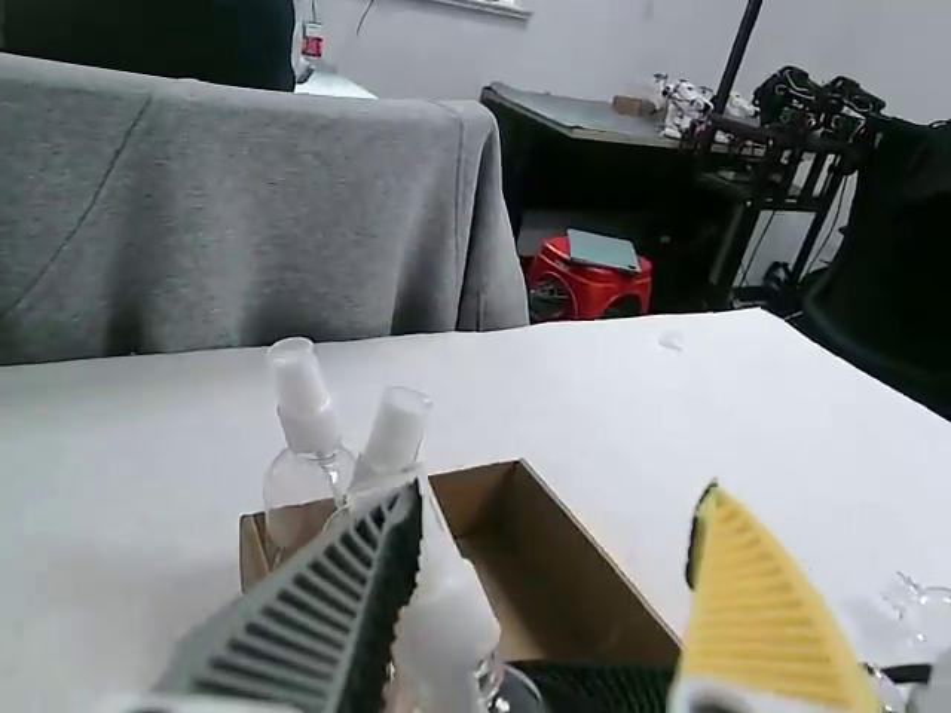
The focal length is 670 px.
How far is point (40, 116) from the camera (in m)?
0.394
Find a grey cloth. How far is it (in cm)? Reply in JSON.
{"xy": [225, 207], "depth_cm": 45.7}
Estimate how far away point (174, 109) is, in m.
0.415
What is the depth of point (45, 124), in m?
0.396
